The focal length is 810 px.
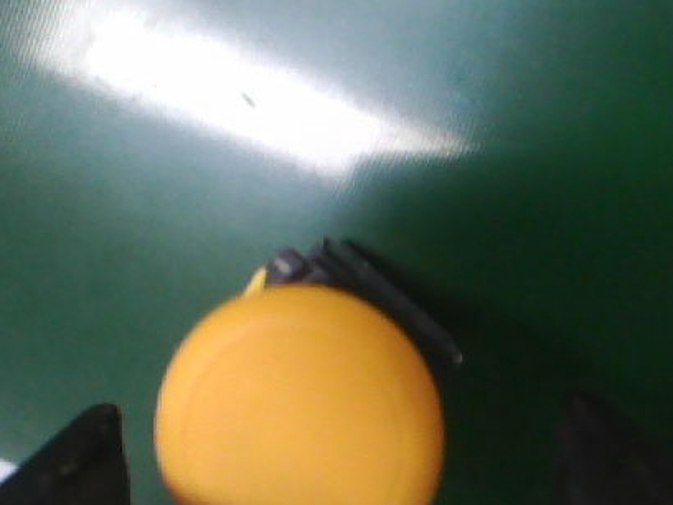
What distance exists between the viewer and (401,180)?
175 mm

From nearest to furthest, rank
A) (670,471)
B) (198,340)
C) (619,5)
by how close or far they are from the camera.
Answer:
(670,471), (198,340), (619,5)

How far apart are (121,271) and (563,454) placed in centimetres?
10.9

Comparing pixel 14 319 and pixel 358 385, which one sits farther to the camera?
pixel 14 319

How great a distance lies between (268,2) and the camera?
0.576 feet

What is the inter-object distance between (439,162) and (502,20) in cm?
3.2

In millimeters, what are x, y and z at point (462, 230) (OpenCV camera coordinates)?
(27, -5, 175)

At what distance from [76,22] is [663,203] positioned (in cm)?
13.3

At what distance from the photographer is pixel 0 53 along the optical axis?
0.18 meters

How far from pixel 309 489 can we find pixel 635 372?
94 millimetres

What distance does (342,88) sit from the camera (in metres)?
0.17

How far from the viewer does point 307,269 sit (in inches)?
6.61

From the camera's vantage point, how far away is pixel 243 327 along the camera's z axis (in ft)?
0.36

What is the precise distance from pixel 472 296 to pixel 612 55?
0.06 m

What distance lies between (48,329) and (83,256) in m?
0.02

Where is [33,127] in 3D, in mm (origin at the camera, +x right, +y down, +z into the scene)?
(-68, -28, 183)

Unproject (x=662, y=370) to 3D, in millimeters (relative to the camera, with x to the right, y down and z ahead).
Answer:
(68, 25, 172)

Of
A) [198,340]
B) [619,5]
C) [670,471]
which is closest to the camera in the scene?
[670,471]

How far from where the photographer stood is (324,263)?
0.17 meters

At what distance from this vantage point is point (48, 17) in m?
0.18

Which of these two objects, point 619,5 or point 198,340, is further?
point 619,5

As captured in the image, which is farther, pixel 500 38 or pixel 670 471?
pixel 500 38

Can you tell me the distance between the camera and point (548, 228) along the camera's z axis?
0.566 ft
